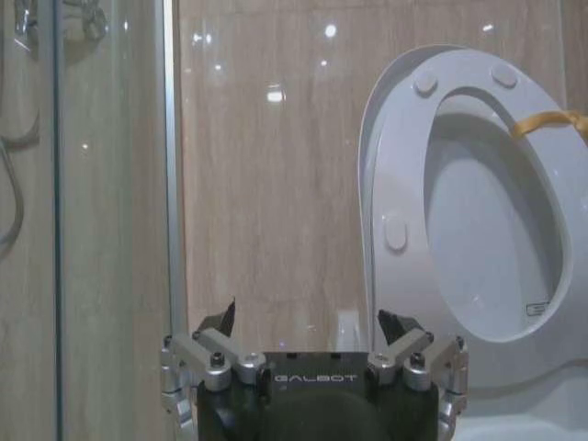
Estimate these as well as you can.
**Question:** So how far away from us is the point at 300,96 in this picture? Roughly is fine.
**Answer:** 74 cm

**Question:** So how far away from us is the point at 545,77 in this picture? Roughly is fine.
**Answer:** 73 cm

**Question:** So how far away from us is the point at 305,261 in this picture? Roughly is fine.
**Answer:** 70 cm

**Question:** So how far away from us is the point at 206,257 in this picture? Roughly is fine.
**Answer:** 71 cm

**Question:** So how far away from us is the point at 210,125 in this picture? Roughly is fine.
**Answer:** 74 cm

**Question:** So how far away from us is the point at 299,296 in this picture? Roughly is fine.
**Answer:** 69 cm

